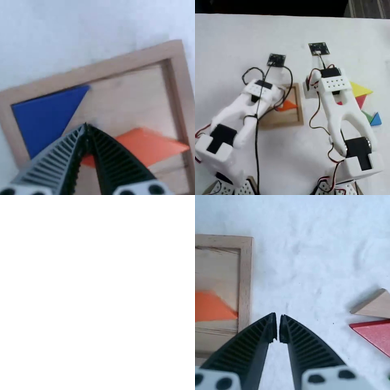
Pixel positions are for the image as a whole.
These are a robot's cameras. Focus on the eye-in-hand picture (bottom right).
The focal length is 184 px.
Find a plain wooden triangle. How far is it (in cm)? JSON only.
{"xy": [381, 306], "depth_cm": 15.1}
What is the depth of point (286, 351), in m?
0.174
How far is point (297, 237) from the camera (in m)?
0.153
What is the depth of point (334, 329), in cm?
16.7
